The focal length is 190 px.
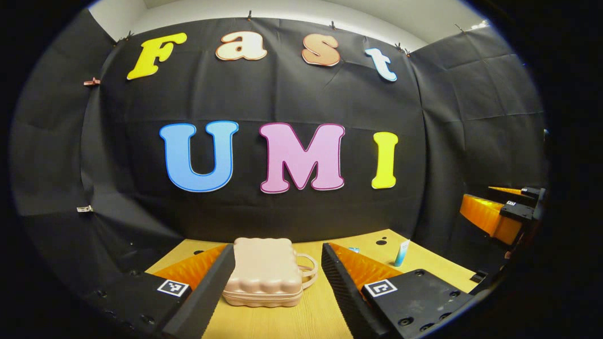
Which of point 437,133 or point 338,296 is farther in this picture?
point 437,133

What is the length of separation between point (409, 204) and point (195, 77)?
132.9cm

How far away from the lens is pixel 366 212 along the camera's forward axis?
2.838 ft

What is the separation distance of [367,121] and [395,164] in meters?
0.290

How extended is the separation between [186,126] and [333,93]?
2.145 feet

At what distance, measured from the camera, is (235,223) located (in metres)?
0.737

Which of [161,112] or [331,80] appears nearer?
[161,112]

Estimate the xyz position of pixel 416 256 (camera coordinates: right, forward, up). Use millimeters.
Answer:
(508, 586, -425)

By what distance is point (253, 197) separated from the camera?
2.365 feet

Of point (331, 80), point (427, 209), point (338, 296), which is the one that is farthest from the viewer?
point (427, 209)

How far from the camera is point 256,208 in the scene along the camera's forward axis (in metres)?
0.731

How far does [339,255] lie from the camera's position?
0.127 meters

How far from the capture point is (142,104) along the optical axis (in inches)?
21.75

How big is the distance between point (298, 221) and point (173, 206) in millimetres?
569

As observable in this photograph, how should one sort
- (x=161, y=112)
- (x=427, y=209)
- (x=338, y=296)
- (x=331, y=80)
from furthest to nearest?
(x=427, y=209)
(x=331, y=80)
(x=161, y=112)
(x=338, y=296)

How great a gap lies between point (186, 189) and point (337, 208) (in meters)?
0.667

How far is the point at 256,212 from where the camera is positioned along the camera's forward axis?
0.738 meters

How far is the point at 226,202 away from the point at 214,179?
0.118 metres

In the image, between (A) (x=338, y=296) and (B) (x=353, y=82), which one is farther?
(B) (x=353, y=82)

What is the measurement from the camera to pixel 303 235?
0.823 m

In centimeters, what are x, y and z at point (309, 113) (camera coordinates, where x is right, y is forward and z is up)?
(3.6, 73.7, 26.2)

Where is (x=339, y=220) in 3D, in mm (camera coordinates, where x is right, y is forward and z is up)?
(185, 838, -273)

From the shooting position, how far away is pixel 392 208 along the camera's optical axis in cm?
90.0
